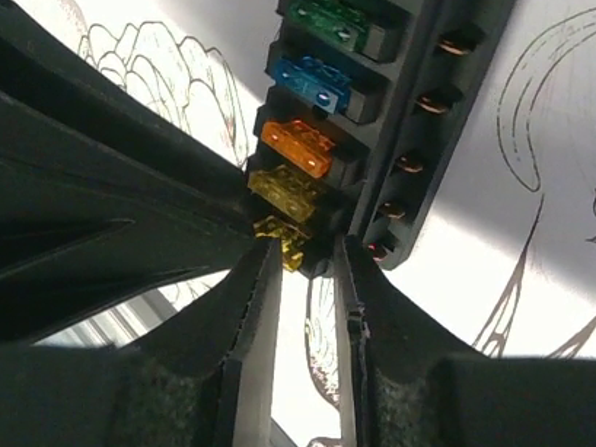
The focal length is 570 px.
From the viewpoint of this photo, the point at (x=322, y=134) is 13.7 cm away.
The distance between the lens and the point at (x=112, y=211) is 12.9 cm.
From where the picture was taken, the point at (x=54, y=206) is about 12.3 cm away.
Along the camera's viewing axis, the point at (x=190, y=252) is 14.6 cm out.
